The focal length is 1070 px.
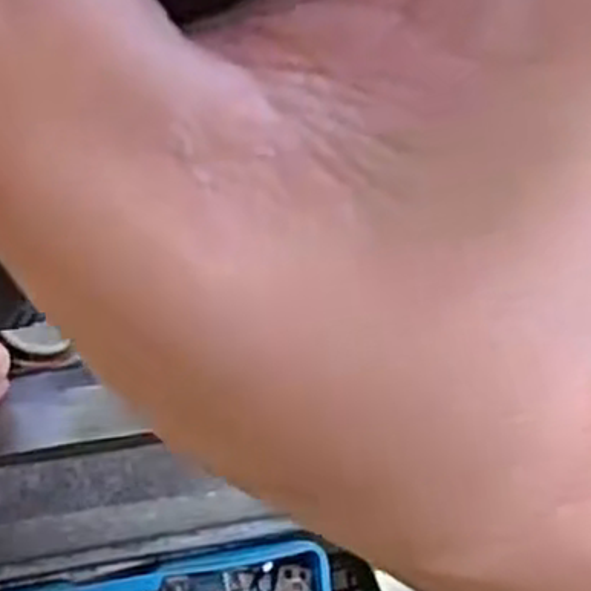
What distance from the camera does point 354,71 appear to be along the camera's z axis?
82mm

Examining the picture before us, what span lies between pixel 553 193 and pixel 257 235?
2.5 cm

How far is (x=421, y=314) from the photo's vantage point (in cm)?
9.4

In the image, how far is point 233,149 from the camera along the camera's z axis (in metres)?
0.081

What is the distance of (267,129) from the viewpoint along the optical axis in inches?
3.22

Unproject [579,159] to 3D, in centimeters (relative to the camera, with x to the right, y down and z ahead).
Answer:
(2.2, -1.0, 9.1)

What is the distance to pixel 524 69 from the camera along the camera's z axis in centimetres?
8.4

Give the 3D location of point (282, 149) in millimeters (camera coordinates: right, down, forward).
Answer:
(-1, -11, 83)

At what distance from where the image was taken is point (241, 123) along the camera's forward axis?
8.1 cm

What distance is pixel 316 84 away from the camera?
0.269 feet

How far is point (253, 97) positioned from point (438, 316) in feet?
0.086

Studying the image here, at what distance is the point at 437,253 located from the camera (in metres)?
0.091

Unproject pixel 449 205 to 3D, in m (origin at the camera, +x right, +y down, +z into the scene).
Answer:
(0.012, -0.007, 0.088)

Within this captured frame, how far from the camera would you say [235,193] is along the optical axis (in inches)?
3.24

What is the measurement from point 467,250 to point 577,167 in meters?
0.011
